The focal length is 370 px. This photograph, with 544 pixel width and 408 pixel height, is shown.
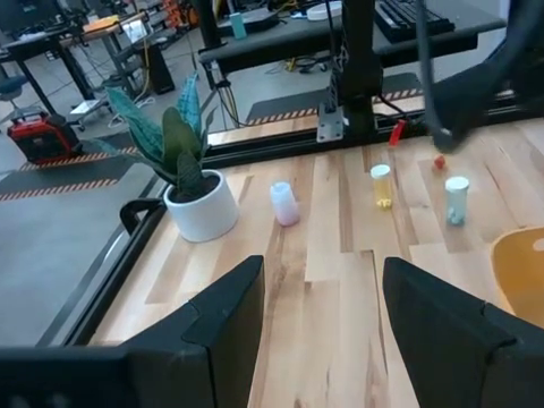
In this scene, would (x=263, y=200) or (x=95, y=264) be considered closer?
(x=263, y=200)

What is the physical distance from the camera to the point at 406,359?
0.292 ft

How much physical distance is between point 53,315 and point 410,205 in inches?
73.34

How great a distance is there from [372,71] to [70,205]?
8.679ft

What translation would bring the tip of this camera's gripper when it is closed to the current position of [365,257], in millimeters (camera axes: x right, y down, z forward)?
(101, 47, 346)

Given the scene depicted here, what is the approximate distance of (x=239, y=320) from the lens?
0.075 m

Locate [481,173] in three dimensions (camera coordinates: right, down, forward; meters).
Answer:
(0.308, -0.044, 0.522)

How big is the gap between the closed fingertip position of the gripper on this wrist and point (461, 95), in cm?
17.9

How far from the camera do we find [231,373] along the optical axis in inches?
2.80

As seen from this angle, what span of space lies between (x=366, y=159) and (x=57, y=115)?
3.461 meters

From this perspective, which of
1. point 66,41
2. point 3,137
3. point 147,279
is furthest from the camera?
point 3,137

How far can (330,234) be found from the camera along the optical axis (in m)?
0.507

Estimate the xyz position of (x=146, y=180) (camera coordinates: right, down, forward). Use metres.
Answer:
(-0.898, -0.167, 2.698)

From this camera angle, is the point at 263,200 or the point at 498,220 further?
the point at 263,200

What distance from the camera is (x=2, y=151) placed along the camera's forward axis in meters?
3.956

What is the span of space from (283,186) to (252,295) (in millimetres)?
446

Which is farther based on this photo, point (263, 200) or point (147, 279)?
point (263, 200)

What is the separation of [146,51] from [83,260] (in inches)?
105.16

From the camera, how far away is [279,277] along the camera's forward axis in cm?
47.0

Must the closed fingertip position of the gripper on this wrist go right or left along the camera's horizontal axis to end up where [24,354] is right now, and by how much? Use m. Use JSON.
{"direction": "left", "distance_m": 0.040}

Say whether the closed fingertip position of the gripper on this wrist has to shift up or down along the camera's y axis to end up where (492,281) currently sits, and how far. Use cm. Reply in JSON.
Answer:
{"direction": "down", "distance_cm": 6.3}

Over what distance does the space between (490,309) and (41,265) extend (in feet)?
8.320

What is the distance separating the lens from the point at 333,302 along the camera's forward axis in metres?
0.415

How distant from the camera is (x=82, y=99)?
4.141 metres

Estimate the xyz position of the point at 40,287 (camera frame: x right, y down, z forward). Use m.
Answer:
(-1.233, 0.445, 2.009)

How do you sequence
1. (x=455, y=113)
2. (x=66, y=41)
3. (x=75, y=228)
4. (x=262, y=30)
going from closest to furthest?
(x=455, y=113) → (x=262, y=30) → (x=75, y=228) → (x=66, y=41)

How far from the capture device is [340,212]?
540 millimetres
